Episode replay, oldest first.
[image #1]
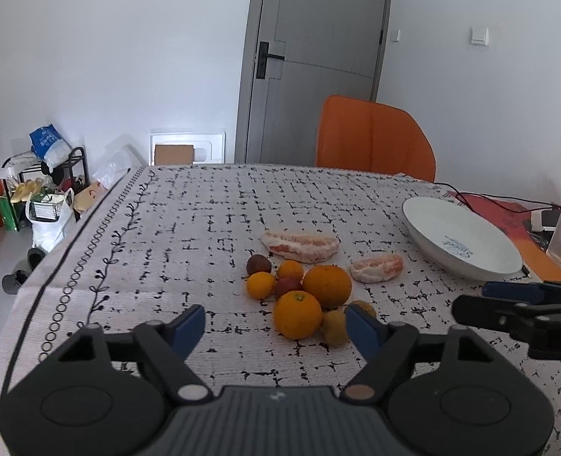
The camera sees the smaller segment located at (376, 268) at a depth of 27.5cm.
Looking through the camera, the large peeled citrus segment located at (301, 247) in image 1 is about 28.9cm away.
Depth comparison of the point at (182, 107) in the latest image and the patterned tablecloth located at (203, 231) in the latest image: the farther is the point at (182, 107) in the latest image.
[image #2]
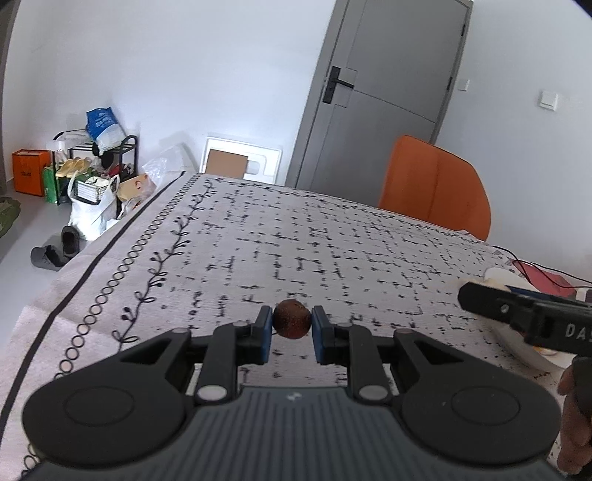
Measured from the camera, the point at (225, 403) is 5.6cm away.
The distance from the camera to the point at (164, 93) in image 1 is 142.3cm.
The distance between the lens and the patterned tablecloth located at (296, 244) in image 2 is 31.3cm.
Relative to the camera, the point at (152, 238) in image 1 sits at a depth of 29.6cm.
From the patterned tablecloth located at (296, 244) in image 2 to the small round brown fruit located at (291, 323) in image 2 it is 18.5cm.
